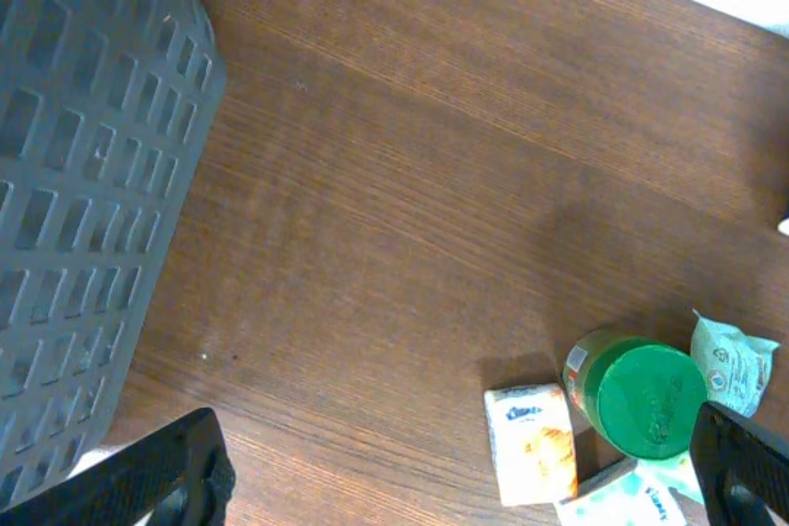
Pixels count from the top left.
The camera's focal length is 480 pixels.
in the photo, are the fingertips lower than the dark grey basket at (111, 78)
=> Yes.
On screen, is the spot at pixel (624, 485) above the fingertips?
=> No.
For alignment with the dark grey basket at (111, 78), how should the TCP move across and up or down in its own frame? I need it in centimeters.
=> Left 16.9 centimeters / up 5.3 centimeters.
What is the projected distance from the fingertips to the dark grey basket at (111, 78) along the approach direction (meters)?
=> Approximately 0.172 meters.
